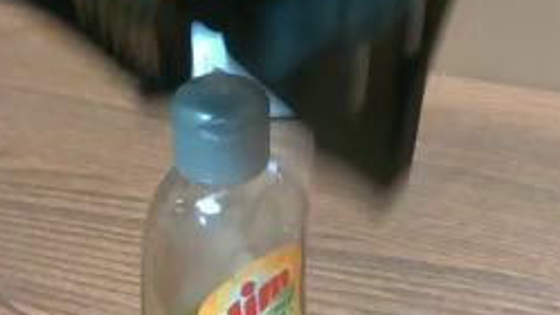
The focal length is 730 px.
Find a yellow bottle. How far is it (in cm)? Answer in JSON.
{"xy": [223, 250], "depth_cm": 22.8}
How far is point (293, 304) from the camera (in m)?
0.250
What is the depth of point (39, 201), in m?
0.459
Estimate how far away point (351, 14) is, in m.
0.149
